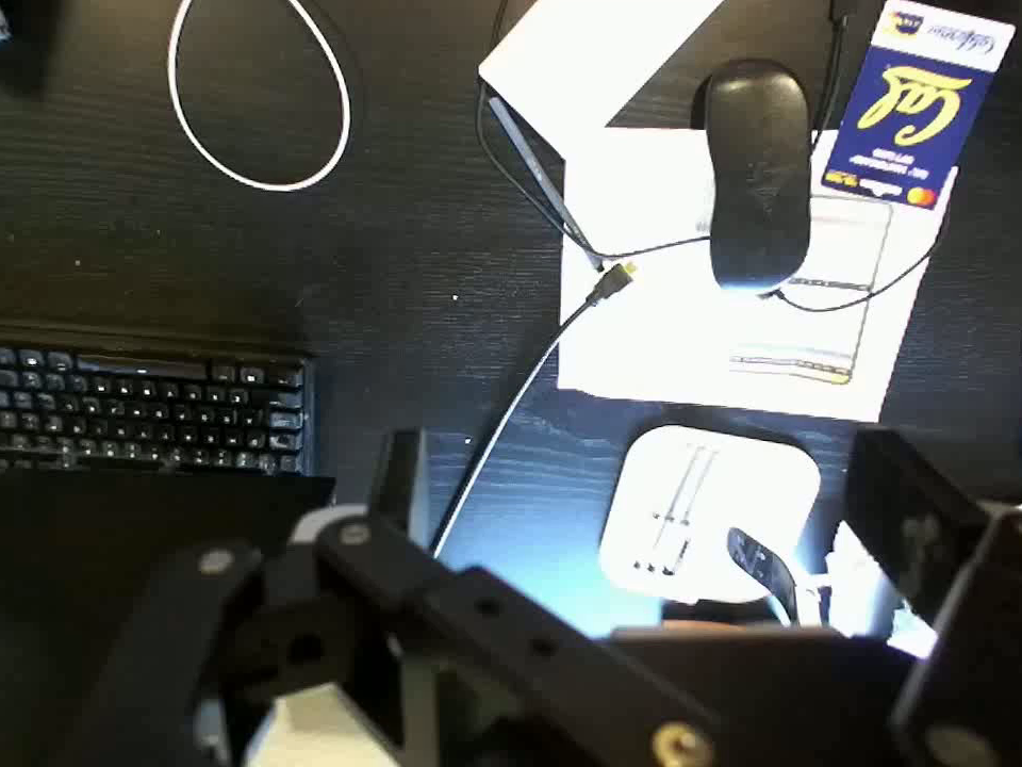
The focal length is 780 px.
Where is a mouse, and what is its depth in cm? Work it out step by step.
Position in the image: (758, 126)
Edges: (754, 60), (765, 292)
Size in pixels = sqrt((765 - 754)^2 + (292 - 60)^2) = 232 px
Real size: about 16.2 cm
Distance from the camera = focal length * real size / size in pixels = 780 * 16.2 / 232 = 54.5 cm
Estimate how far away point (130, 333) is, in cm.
66.0
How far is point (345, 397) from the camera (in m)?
0.685
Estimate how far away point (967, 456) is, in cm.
69.8
